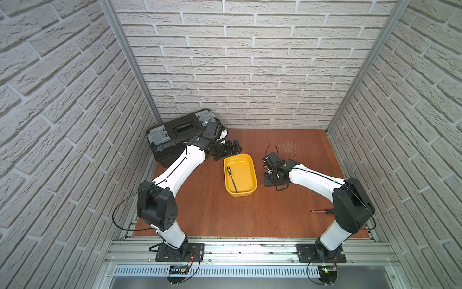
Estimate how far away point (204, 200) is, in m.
0.908
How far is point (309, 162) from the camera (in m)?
1.066
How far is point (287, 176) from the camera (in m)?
0.646
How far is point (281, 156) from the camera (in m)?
1.092
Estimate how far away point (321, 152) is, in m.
1.114
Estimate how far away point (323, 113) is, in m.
1.164
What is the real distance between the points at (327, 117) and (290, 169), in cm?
75.1
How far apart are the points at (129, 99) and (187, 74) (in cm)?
32.4
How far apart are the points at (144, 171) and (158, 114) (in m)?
0.375
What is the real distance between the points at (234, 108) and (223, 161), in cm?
37.5
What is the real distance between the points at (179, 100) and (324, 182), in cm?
93.4
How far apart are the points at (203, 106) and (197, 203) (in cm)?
59.6
